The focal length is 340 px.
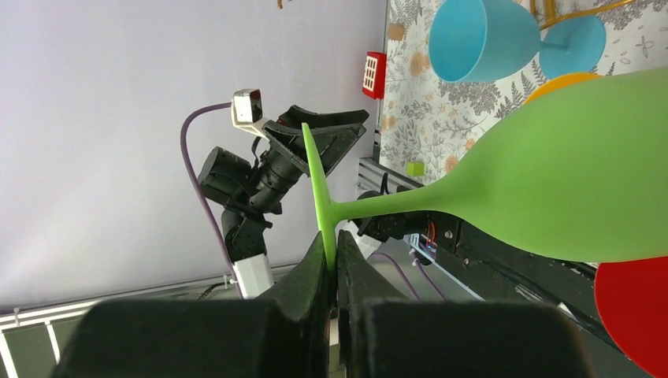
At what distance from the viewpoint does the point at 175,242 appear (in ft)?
2.70

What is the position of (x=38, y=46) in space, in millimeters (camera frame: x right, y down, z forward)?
(-544, -268, 615)

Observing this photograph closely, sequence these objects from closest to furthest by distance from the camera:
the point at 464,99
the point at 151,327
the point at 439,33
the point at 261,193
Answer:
the point at 151,327 < the point at 439,33 < the point at 261,193 < the point at 464,99

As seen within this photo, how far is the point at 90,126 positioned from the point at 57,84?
0.09 meters

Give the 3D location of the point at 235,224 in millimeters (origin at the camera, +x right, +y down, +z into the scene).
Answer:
(-153, 48, 509)

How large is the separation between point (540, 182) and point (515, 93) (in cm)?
40.3

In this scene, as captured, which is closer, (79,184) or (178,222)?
(79,184)

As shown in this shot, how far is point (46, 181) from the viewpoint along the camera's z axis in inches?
27.11

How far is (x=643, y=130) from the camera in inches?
4.39

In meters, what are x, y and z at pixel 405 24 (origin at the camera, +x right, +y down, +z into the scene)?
(0.137, -0.338, 0.681)

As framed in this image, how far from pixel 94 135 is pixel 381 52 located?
0.65 m

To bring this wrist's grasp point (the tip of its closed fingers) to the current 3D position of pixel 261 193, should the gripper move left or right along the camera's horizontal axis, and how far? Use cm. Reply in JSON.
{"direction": "left", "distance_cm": 10.9}

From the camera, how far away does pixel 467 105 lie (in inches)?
21.44

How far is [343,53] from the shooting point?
2.691 feet

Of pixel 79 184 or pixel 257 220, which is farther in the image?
pixel 79 184

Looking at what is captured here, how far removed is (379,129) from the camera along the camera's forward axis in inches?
33.77

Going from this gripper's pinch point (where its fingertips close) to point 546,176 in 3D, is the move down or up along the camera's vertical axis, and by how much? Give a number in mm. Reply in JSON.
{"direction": "up", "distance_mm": 24}

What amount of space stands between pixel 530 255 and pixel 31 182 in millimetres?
915

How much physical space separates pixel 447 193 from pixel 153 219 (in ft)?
2.64

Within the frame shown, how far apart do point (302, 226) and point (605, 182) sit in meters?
0.85

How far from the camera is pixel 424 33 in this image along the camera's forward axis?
0.63 meters

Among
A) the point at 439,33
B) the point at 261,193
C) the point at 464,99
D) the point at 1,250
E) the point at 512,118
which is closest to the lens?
the point at 512,118

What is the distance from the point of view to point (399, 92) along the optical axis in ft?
2.37

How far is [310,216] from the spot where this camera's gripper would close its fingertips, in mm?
789

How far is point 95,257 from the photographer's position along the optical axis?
770 mm

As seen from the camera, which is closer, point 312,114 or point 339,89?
point 312,114

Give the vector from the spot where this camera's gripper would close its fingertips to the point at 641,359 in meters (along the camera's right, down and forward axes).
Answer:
(0.188, 0.084, 0.058)
